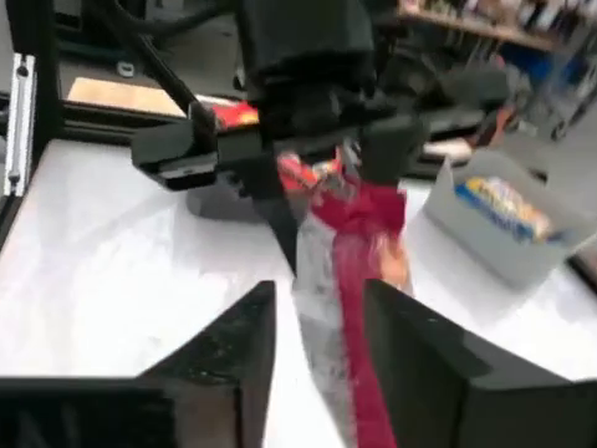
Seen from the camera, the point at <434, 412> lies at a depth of 2.7 in.
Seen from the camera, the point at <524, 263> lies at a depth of 19.9 in.
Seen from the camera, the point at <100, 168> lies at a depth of 18.5 in.
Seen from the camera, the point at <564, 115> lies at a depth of 141.6 in.
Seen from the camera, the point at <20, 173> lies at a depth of 16.2 in.
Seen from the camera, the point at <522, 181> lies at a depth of 24.3 in.
